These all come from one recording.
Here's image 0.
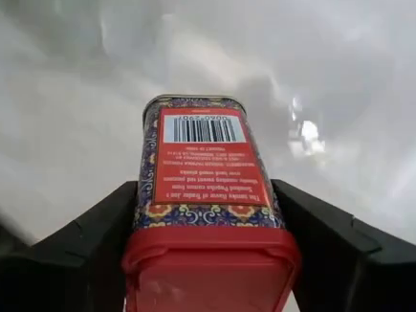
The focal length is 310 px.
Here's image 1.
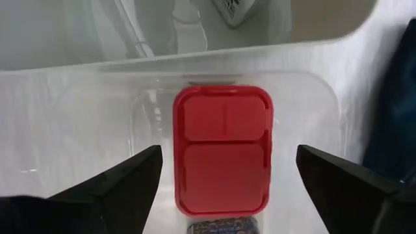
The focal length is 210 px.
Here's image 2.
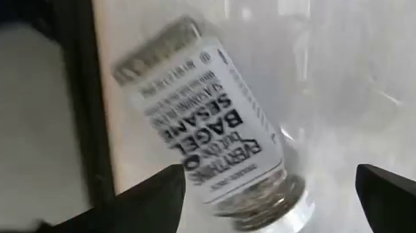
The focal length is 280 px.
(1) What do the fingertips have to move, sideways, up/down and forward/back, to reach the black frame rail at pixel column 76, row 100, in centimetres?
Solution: Along the gripper's own axes, the black frame rail at pixel column 76, row 100 is offset from the fingertips by 11.3 centimeters to the left, 1.1 centimeters up and 6.8 centimeters forward.
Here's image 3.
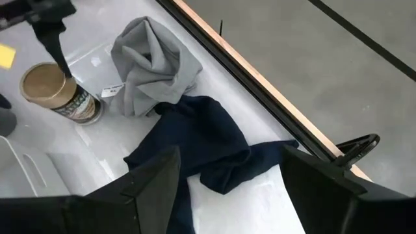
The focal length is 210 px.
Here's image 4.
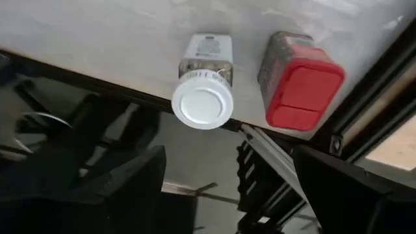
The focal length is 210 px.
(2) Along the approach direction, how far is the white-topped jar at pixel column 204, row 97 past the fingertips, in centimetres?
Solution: In the pointing direction, the distance still to close between the jaws and the white-topped jar at pixel column 204, row 97 is 4.9 centimeters.
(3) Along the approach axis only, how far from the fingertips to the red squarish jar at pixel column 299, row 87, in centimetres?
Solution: In the gripper's forward direction, the gap from the tips to the red squarish jar at pixel column 299, row 87 measures 6.9 centimeters.
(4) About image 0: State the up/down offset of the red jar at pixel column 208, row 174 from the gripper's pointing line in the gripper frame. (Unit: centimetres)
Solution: In the end effector frame, the vertical misalignment between the approach axis and the red jar at pixel column 208, row 174 is 1.6 centimeters up.
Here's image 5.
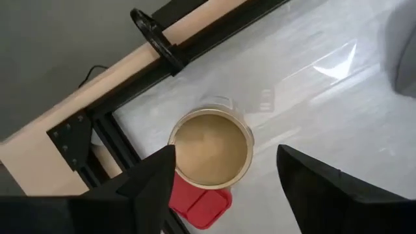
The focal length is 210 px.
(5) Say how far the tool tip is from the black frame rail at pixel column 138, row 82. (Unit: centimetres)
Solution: The black frame rail at pixel column 138, row 82 lies roughly 17.6 centimeters from the fingertips.
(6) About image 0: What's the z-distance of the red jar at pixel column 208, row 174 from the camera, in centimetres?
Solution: The red jar at pixel column 208, row 174 sits 8.8 centimeters from the camera.
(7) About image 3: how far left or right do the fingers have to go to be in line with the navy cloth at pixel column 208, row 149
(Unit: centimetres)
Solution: The side-to-side move that centers the gripper on the navy cloth at pixel column 208, row 149 is 1.6 centimeters to the left.
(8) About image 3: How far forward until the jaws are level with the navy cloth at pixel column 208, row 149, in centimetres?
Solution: The approach depth from the fingertips to the navy cloth at pixel column 208, row 149 is about 17.0 centimeters.
